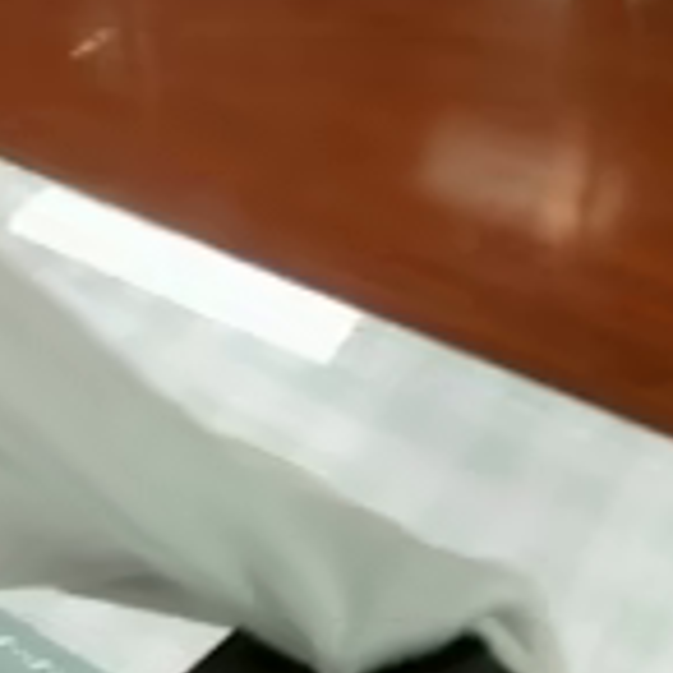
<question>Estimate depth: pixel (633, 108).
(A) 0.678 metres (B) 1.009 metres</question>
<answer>B</answer>
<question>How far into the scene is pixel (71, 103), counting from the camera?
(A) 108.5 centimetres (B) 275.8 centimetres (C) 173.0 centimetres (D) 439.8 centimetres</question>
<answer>A</answer>
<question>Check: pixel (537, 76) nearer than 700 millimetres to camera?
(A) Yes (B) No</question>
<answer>B</answer>
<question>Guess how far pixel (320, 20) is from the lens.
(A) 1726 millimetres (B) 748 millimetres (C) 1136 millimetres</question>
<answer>C</answer>
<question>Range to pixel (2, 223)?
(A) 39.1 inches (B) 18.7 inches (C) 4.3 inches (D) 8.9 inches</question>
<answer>A</answer>
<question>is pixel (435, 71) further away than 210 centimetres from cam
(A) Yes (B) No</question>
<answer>B</answer>
